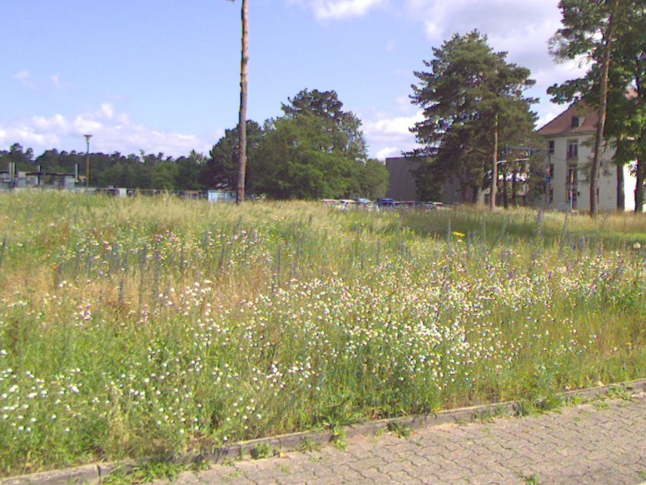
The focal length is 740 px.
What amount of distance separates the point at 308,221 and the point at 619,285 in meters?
6.77

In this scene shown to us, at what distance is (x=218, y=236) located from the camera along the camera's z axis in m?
14.1

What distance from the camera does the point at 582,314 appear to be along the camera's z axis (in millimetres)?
6605

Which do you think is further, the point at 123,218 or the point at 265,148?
the point at 265,148

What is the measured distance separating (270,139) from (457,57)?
26866 millimetres

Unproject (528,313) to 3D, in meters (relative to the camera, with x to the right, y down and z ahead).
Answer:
(1.75, 0.57, 6.34)

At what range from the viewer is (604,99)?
56352mm

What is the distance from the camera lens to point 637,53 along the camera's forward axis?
55.6 metres

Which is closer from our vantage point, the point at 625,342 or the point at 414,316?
the point at 414,316

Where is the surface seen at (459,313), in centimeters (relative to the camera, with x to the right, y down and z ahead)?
(110, 55, 601)

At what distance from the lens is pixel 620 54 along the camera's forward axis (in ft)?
196

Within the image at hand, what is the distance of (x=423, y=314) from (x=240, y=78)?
40.4 m

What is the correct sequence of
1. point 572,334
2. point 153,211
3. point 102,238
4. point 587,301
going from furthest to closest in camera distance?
point 153,211, point 102,238, point 587,301, point 572,334

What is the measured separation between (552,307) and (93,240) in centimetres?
947

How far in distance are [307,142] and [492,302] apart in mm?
71051

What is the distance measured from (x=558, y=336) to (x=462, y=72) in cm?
5291

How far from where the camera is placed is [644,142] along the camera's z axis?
55.3 meters

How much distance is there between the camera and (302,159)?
242 feet

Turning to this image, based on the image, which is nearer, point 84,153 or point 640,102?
point 84,153

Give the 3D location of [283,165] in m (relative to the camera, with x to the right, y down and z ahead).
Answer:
(-3.99, -7.56, 75.42)

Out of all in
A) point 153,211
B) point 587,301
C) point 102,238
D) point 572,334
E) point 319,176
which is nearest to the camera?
point 572,334

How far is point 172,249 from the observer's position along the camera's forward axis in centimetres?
1328

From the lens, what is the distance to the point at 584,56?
67.1m
